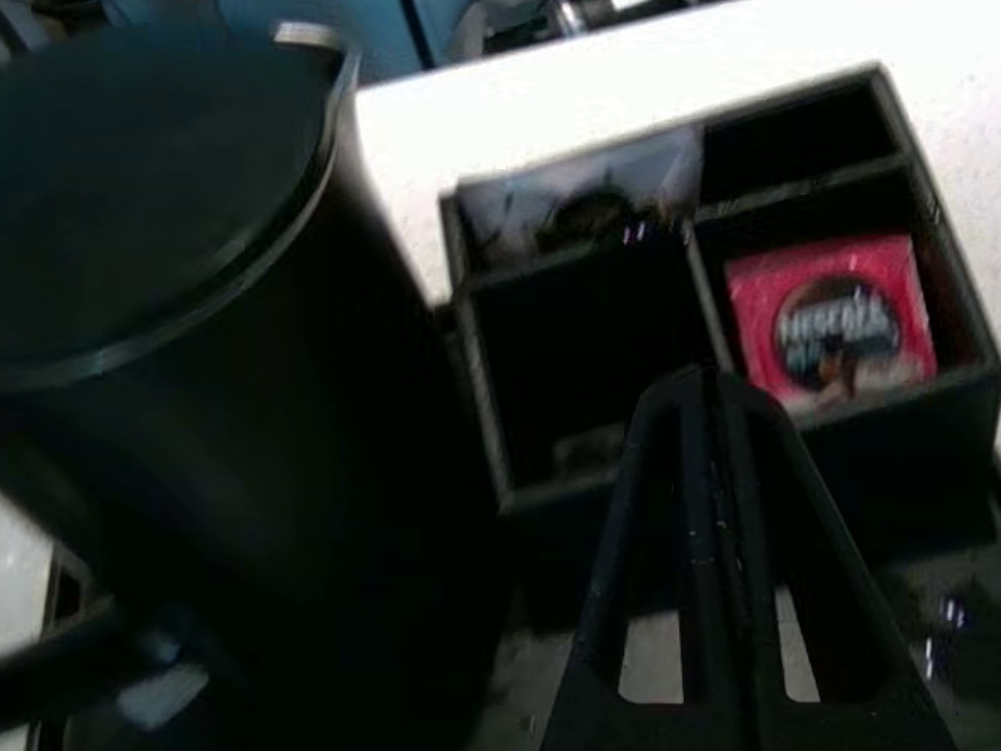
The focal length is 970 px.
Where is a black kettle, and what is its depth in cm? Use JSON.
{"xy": [120, 306], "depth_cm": 20.4}
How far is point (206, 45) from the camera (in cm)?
24.8
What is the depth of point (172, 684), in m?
0.33
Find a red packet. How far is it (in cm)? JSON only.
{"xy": [825, 296], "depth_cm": 34.1}
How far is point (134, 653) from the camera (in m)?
0.30
